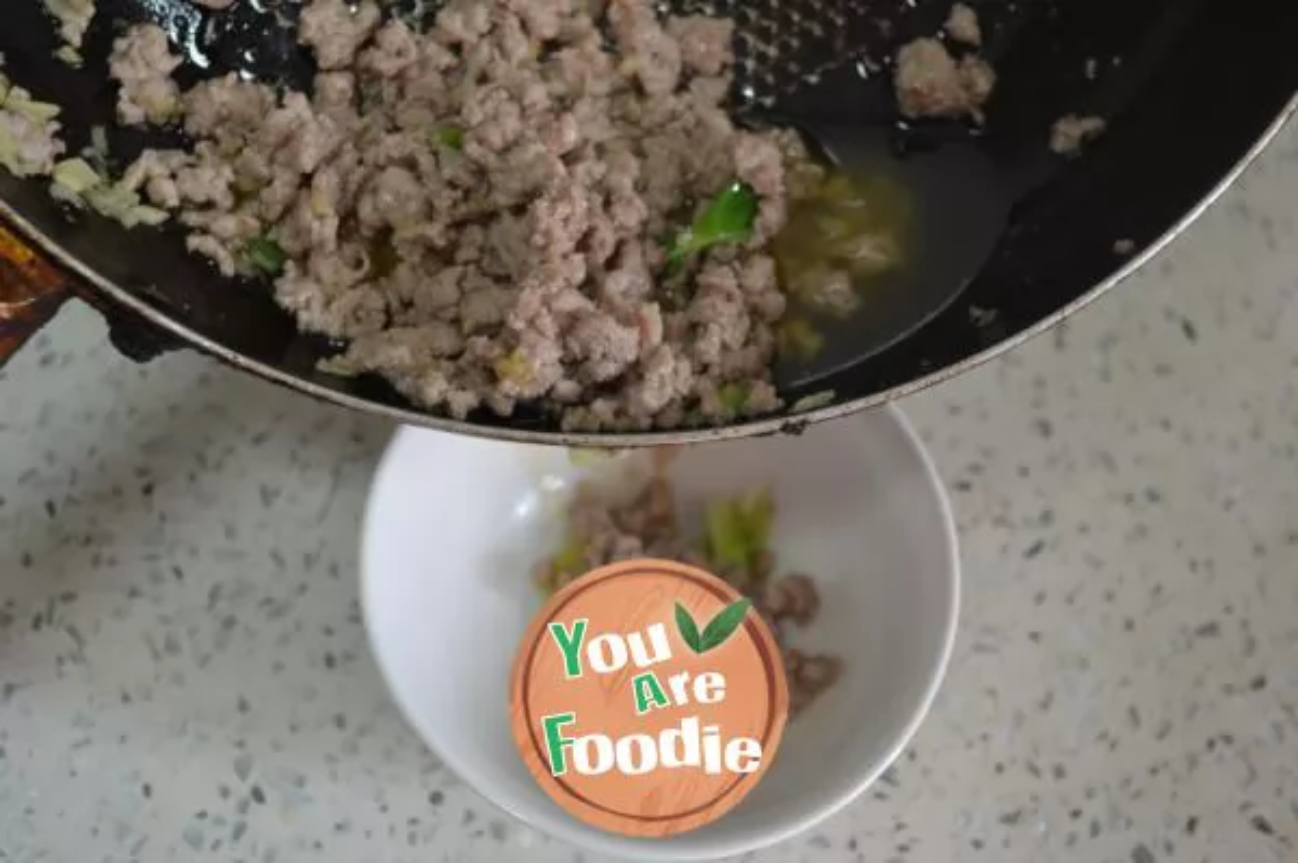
**Question:** Determine the length of the chopped green onion located at (717,223). In cm, please. Return JSON.
**Answer:** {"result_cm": 2.2}

